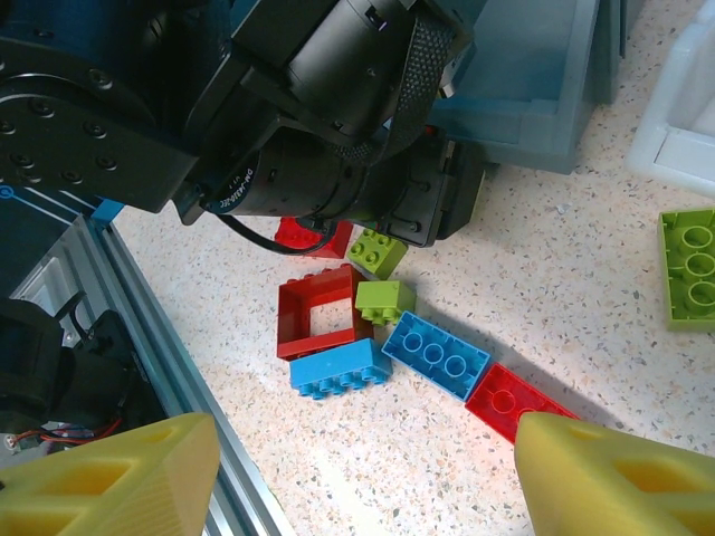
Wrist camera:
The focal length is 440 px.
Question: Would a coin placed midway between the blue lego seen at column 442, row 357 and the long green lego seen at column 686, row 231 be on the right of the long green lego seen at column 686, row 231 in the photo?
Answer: no

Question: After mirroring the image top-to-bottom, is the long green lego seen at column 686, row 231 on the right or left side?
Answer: right

